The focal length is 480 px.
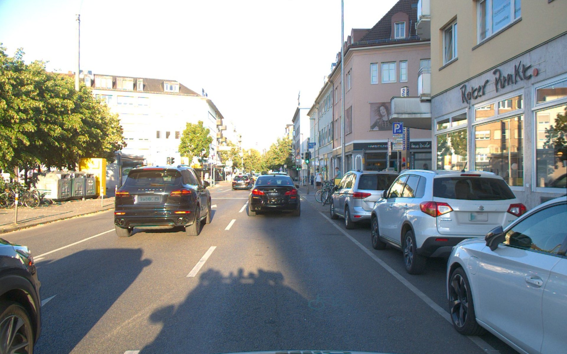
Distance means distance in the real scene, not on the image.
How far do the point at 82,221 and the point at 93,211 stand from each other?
186 inches

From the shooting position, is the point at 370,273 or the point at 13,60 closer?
the point at 370,273

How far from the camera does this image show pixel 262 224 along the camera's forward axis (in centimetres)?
1456

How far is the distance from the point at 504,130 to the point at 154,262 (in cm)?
1445

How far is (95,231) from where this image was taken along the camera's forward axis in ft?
43.9

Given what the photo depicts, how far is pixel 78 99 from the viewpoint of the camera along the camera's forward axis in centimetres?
2902

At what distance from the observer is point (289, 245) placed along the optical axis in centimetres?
1032

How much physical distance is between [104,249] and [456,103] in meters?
12.9

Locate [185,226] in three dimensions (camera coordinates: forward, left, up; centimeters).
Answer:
(1114, 239, -116)

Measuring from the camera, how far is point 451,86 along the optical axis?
57.2 feet

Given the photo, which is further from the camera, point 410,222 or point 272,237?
point 272,237

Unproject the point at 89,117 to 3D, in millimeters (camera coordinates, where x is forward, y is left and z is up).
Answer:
(28554, 11907, 3257)

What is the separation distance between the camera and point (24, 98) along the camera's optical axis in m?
22.5

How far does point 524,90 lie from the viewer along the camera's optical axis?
1258 centimetres

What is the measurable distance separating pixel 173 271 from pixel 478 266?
184 inches

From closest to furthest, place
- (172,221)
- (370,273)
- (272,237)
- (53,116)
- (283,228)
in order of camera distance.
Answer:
1. (370,273)
2. (172,221)
3. (272,237)
4. (283,228)
5. (53,116)

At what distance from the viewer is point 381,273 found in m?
7.52

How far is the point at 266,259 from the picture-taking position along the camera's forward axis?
8.61 meters

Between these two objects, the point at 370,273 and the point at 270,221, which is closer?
the point at 370,273

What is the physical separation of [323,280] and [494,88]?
32.6 feet

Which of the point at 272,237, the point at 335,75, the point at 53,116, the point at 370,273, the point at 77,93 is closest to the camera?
the point at 370,273

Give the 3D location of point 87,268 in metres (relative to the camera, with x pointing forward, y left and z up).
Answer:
(7.64, 3.21, -1.45)

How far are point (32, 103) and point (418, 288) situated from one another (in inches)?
836
